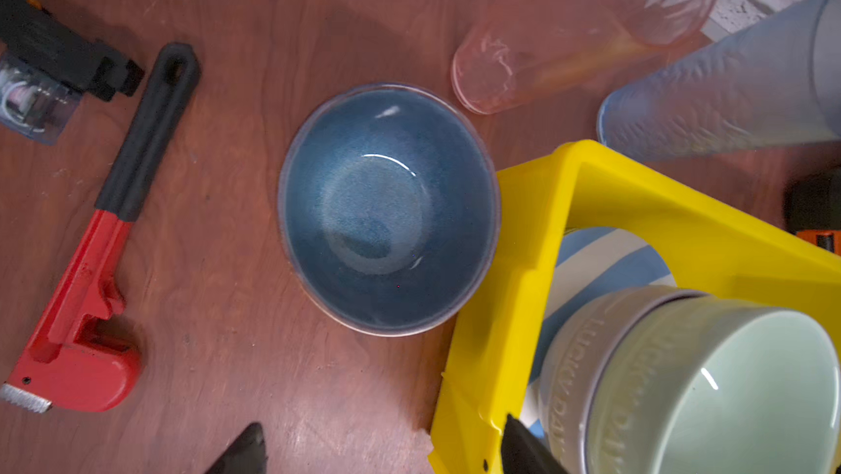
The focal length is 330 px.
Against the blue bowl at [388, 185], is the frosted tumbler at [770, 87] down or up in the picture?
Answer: up
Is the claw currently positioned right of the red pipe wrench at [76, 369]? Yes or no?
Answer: Yes.
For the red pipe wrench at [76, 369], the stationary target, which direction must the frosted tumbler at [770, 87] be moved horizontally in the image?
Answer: left
